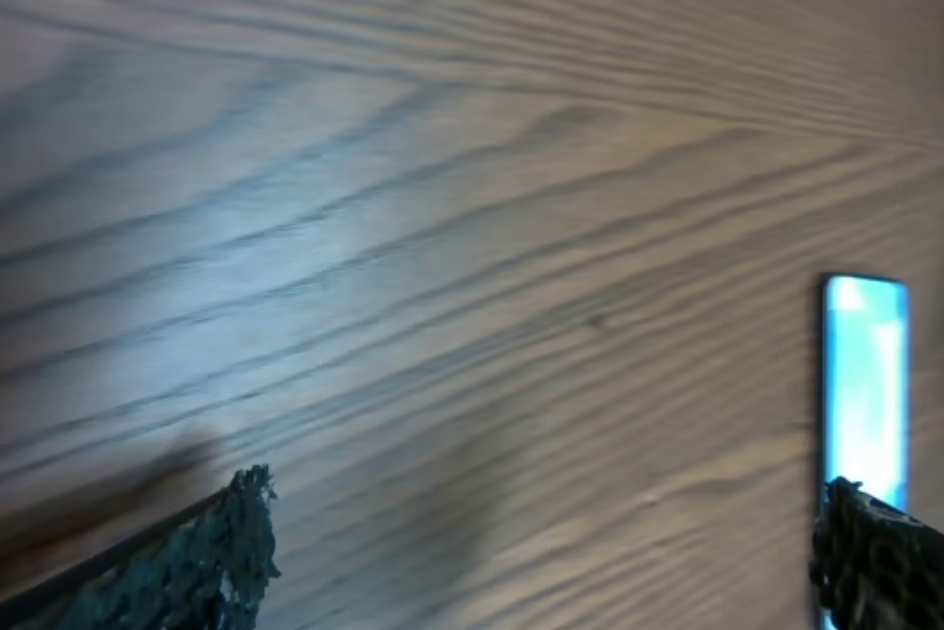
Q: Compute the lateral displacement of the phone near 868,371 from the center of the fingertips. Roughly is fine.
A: 15 cm to the right.
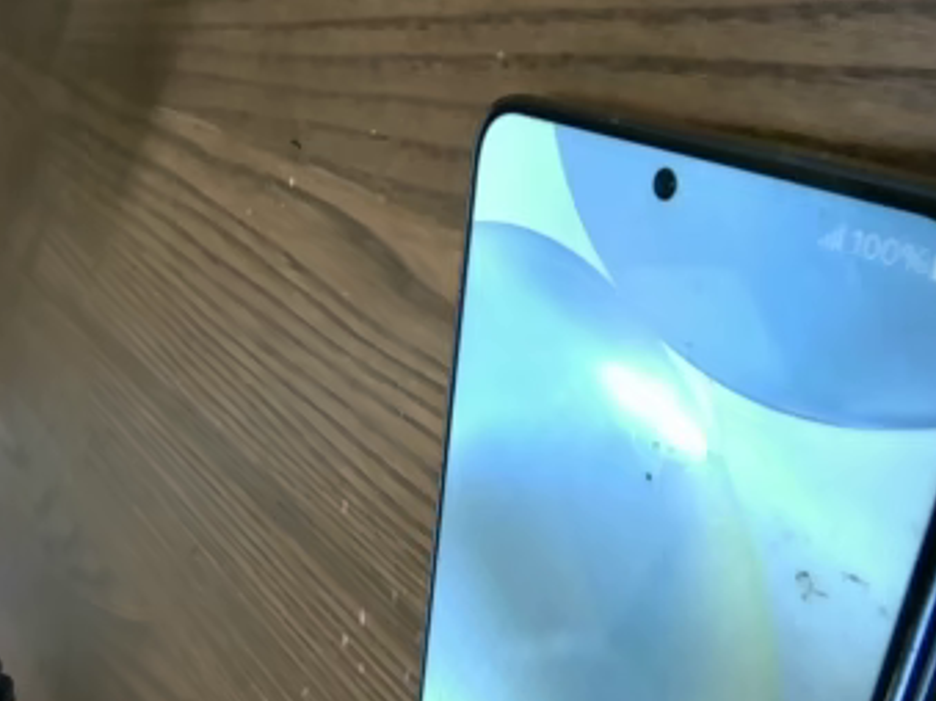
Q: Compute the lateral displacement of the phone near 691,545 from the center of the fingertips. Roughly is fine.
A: 3 cm to the right.
